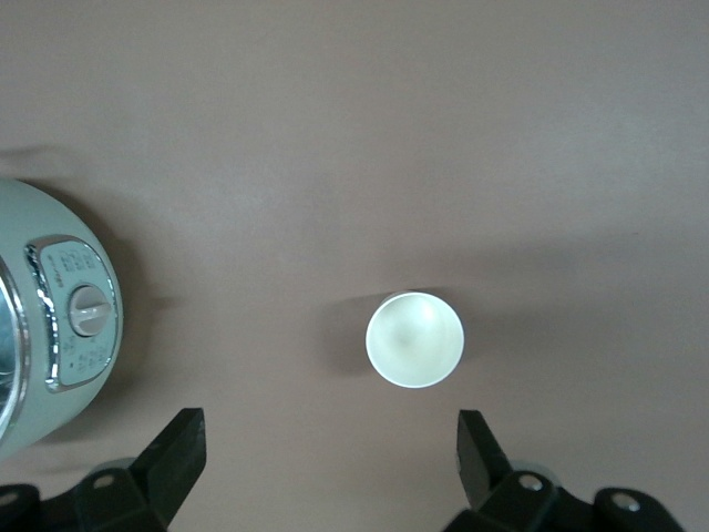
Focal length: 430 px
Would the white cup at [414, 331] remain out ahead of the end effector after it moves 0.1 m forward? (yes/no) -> yes
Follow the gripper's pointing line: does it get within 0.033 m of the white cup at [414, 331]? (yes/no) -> no
